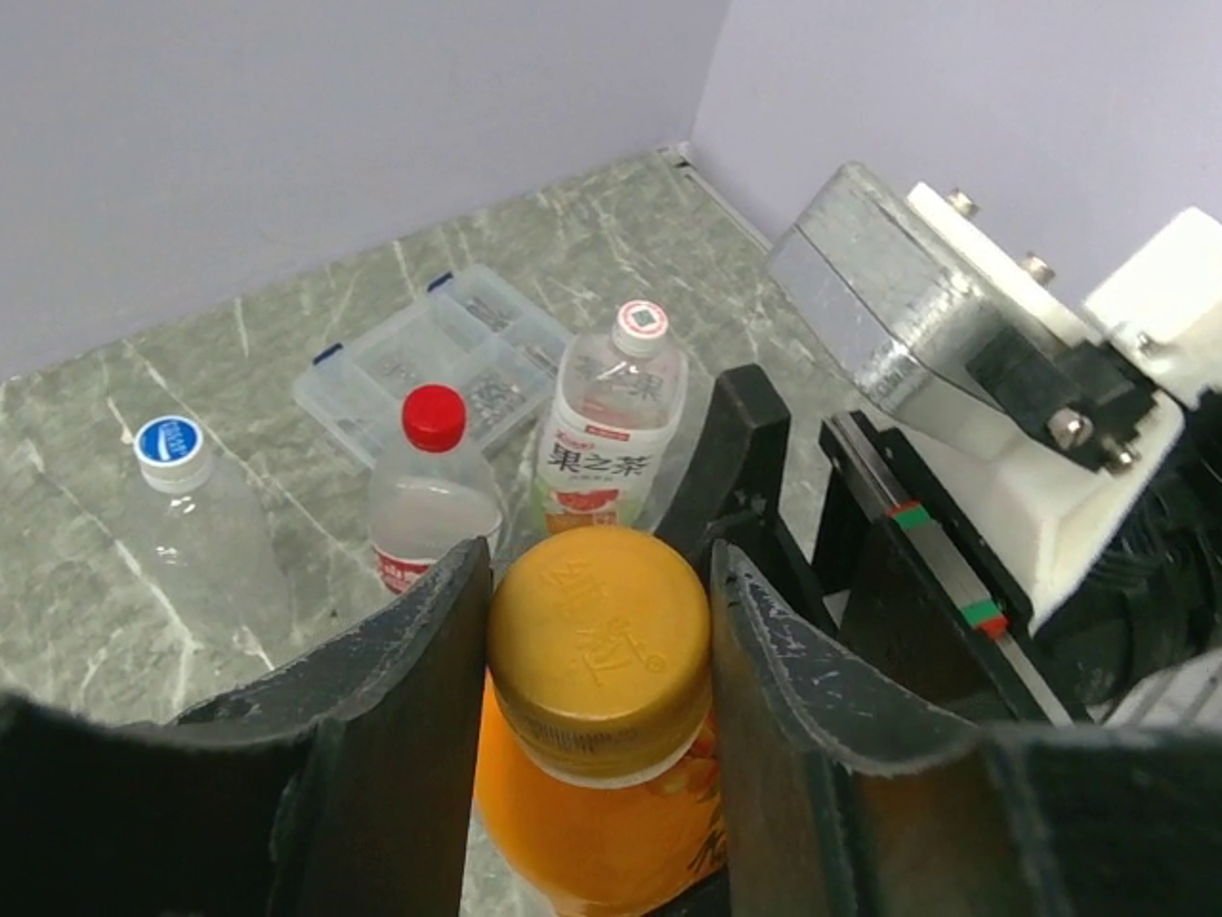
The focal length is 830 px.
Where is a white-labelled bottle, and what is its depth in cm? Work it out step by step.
Pixel: (611, 421)
Opposite edges: (554, 403), (671, 439)
Apparent size = sqrt((671 - 554)^2 + (439 - 403)^2) = 122 px
Real size ≈ 7.5 cm
Depth = focal length * real size / apparent size = 830 * 7.5 / 122 = 51.0 cm
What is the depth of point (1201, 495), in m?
0.181
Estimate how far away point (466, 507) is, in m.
0.478
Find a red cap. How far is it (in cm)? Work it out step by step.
Pixel: (432, 409)
Opposite edges: (433, 384), (433, 451)
Apparent size = 451 - 384 = 67 px
Real size ≈ 3.3 cm
Depth = focal length * real size / apparent size = 830 * 3.3 / 67 = 40.9 cm
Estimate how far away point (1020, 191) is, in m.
0.688
